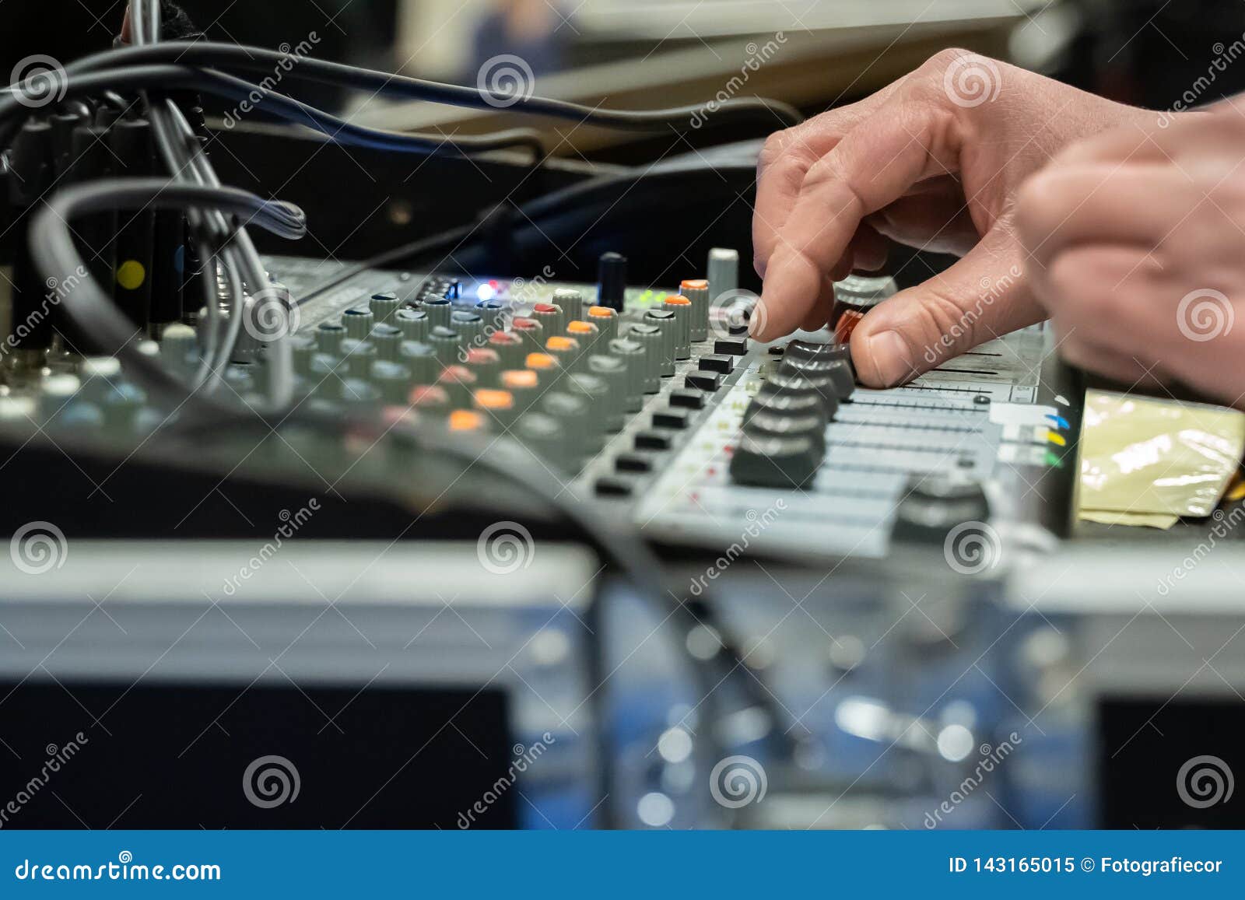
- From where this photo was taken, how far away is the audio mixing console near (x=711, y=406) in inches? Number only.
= 28.5
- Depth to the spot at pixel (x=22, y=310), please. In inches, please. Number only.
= 29.8
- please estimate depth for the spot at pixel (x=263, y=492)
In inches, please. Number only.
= 25.3
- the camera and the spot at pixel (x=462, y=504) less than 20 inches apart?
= no
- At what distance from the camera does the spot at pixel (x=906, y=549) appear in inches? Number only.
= 24.1
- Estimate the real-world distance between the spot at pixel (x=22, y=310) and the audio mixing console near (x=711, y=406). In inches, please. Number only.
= 10.9
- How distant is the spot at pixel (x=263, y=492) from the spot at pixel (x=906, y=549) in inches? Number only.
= 8.5
